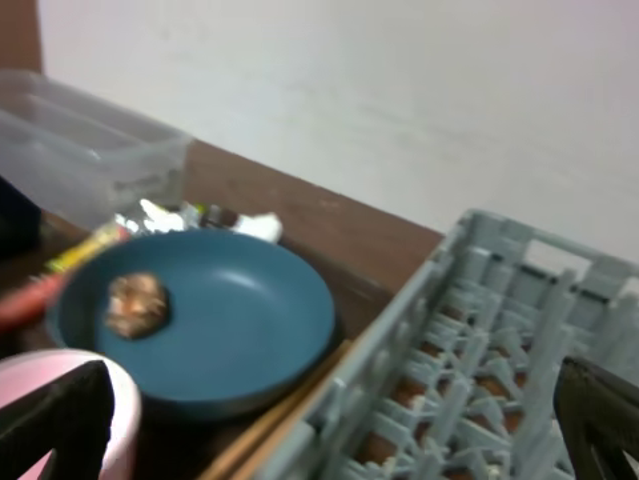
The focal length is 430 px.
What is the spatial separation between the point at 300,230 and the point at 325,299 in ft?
0.717

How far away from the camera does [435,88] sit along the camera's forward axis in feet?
1.888

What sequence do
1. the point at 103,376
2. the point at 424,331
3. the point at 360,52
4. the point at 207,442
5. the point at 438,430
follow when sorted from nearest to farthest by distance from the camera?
the point at 103,376 → the point at 207,442 → the point at 438,430 → the point at 424,331 → the point at 360,52

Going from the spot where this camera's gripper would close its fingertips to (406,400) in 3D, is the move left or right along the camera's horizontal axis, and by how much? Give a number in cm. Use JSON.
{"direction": "right", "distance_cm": 6.4}

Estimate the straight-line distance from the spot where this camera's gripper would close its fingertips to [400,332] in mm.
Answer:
213

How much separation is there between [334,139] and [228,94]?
21.4 centimetres

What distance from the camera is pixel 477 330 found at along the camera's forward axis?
0.393 metres

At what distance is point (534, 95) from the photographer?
522 millimetres

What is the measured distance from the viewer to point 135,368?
31.8 cm

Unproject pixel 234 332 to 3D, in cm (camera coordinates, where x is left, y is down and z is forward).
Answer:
(7.1, 7.8, 36.8)

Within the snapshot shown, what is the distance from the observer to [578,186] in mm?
530

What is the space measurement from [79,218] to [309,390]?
317 mm

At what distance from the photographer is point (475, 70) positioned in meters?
0.545

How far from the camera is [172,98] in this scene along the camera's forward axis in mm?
804

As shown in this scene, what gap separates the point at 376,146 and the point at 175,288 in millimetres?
375

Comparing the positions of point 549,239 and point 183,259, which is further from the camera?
point 549,239

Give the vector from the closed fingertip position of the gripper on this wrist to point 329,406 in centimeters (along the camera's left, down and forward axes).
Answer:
(-0.2, 4.7, 11.8)

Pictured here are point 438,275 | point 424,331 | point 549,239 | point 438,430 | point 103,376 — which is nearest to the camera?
point 103,376

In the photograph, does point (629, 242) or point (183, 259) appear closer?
point (183, 259)

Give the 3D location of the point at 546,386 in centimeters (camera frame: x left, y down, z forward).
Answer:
(-17.3, 11.1, 32.1)

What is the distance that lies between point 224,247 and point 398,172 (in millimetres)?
324

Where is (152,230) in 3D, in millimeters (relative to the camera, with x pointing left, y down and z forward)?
(167, -10, 439)

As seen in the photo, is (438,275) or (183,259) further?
(183,259)

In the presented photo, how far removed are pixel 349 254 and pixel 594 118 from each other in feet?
1.100

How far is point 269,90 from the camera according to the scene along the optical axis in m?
0.700

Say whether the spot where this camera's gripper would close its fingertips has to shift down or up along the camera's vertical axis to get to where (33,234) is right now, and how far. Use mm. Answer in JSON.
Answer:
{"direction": "up", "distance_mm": 40}

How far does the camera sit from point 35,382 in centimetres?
20.5
